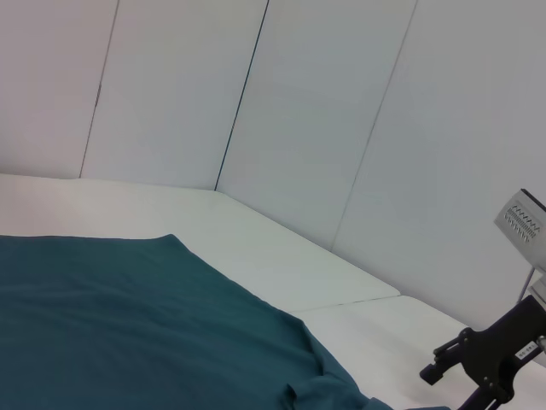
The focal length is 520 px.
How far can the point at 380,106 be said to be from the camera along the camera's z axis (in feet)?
3.345

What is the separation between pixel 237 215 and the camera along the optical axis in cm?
116.2

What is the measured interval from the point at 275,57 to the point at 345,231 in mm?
434

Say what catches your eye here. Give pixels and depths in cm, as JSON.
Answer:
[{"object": "shirt", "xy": [129, 334], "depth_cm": 54.0}]

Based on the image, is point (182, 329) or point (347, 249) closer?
point (182, 329)

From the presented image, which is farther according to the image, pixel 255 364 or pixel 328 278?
pixel 328 278

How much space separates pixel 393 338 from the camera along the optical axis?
748mm

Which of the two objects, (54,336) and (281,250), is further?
(281,250)

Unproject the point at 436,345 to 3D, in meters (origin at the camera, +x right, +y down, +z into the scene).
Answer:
(0.249, 0.203, 0.772)

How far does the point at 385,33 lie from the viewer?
3.310 ft

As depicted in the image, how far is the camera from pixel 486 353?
51.9cm

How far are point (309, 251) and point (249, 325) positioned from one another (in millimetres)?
436

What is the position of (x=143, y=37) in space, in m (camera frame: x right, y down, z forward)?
(-0.243, -0.336, 1.030)

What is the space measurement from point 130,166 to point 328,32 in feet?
1.671

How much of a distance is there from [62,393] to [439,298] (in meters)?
0.708

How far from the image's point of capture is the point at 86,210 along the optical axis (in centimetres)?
88.6

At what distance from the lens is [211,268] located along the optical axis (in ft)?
2.583

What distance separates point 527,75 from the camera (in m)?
0.842
